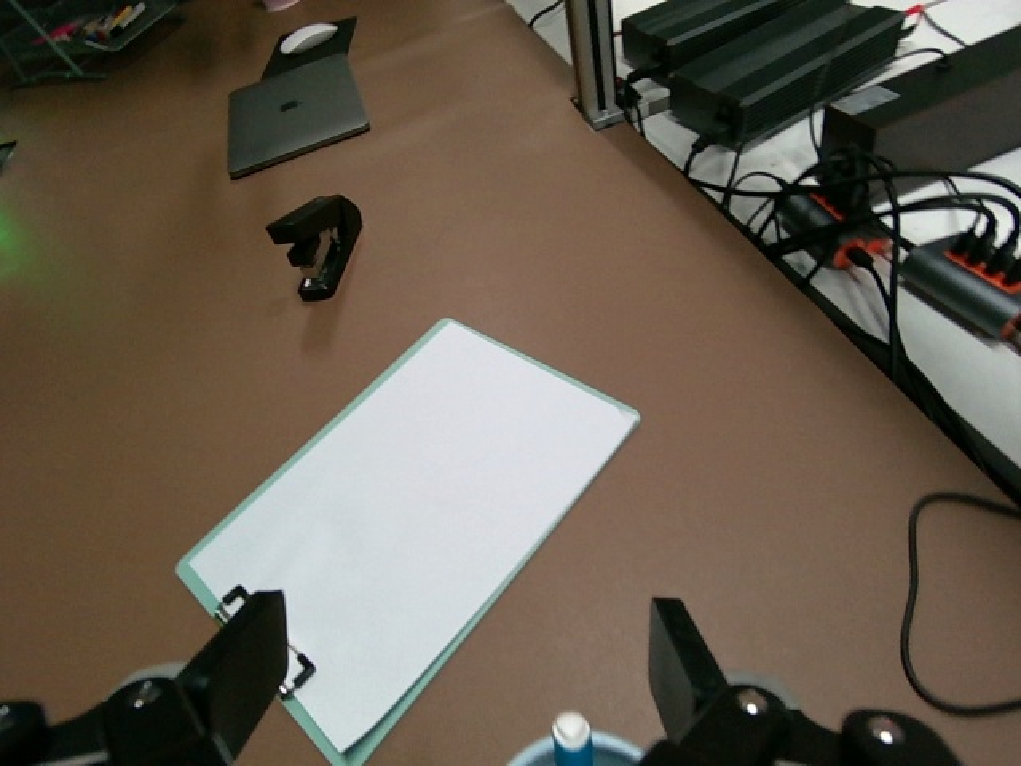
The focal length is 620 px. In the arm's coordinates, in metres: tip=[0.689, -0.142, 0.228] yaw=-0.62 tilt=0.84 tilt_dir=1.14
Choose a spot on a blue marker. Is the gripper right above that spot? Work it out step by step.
Blue marker: at (571, 739)
Going straight down, the gripper lands at: (581, 757)
Gap right in the image ≈ 0.010 m
Gap up in the image ≈ -0.012 m (measured in the arm's xy plane; from this camera angle, the point appears above the landing spot)
Image right, in the arm's axes = (cos(yaw), sin(yaw)) = (cos(-0.62), sin(-0.62)) = (0.814, -0.581)
Image up, in the arm's axes = (-sin(yaw), cos(yaw)) = (0.581, 0.814)
Move = gap right × image right + gap up × image up = 0.010 × (0.814, -0.581) + (-0.012) × (0.581, 0.814) = (0.001, -0.016) m
New position = tip + move = (0.689, -0.142) + (0.001, -0.016) = (0.690, -0.158) m
Distance to move = √(0.001² + (-0.016)²) = 0.016 m
Lined up (within 0.02 m)? 0.016 < 0.02, so yes
